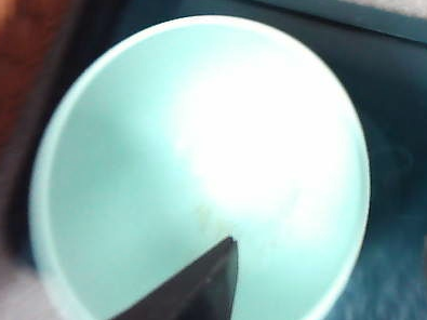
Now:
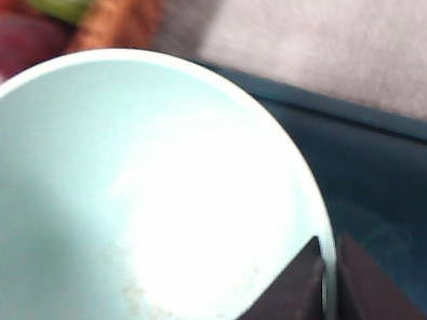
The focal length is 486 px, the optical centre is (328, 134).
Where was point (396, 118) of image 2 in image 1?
[395, 18]
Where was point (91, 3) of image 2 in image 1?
out of view
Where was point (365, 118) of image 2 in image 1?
[359, 19]
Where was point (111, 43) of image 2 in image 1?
out of view
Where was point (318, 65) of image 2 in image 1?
out of view
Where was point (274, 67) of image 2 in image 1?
out of view
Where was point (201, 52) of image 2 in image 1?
out of view
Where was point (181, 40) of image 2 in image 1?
out of view
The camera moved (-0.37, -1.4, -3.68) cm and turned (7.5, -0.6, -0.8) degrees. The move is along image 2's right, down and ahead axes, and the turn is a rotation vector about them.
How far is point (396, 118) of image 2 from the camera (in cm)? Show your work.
In image 1: (395, 18)
Lens distortion: small
Without the rotation = (395, 18) rotated by (-7.5, 0.6, 0.8) degrees = (400, 84)
Disparity in y = 84 − 118 = -34 px
Pixels from centre = 84 − 134 = -50 px
Depth = (focal length × move down − pixels from centre × move ahead) ÷ disparity = (486 × (-1.4) − (-50) × (-3.68)) ÷ (-34) = (-680.4 − 184) ÷ (-34) = -864.4 ÷ (-34) = 25.4 cm
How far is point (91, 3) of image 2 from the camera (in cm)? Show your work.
In image 1: out of view, so can't triangulate
Estimated depth ≈ 26.2 cm
